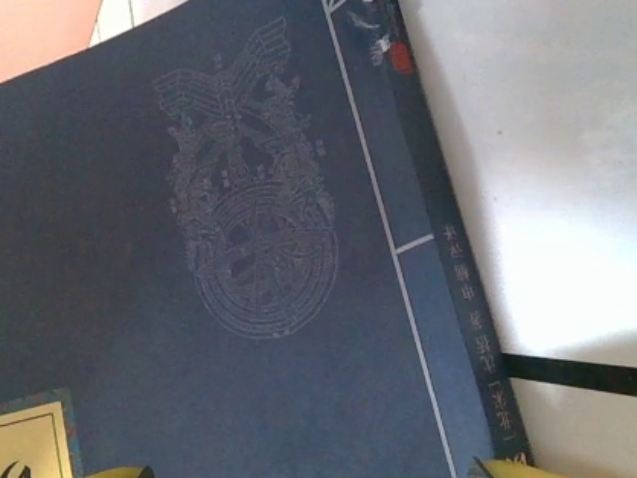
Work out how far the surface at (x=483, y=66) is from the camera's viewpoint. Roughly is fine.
0.10 m

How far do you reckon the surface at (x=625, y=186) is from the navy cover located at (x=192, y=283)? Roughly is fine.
0.09 m

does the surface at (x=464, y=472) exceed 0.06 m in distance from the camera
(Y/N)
Y

